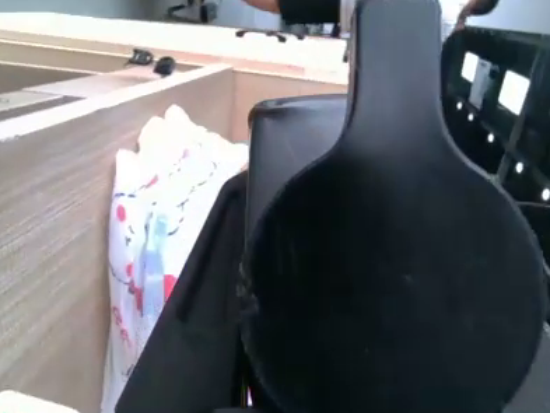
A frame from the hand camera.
Find the depth of the point at [39, 347].

~342 mm

Would you say the point at [74, 338] or the point at [25, 227] is farther from the camera?

the point at [74, 338]

How far from the camera would you say the point at [79, 304] is?

~385 mm

Need to know if the point at [20, 357] is further from the camera than the point at [10, 136]. Write 1 for yes and 0 for no.

1

Depth reading at the point at [139, 234]?

~373 mm

